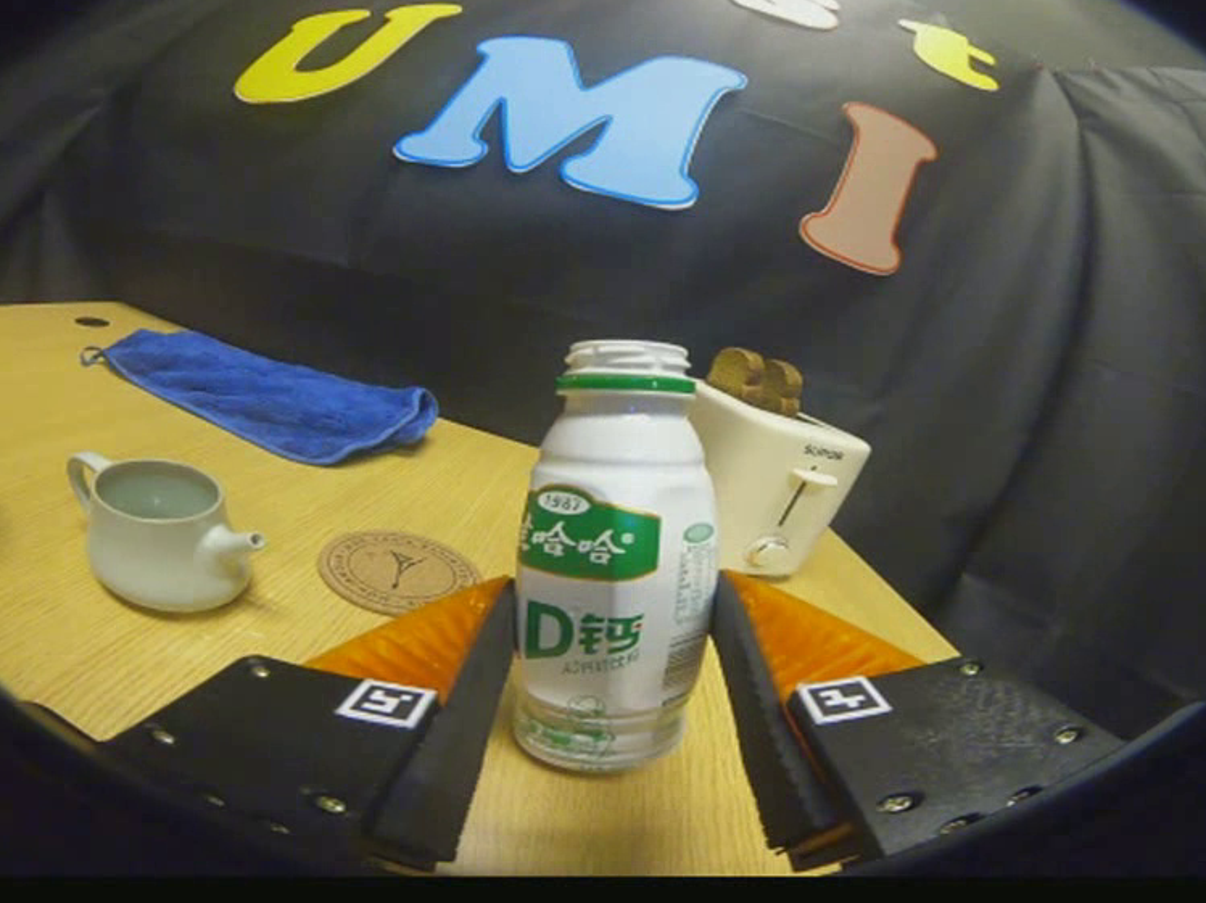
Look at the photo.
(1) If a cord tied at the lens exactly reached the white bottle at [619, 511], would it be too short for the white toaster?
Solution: yes
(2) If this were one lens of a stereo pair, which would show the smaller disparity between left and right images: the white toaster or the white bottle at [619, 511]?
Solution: the white toaster
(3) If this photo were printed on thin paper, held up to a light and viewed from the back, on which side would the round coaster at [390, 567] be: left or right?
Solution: right
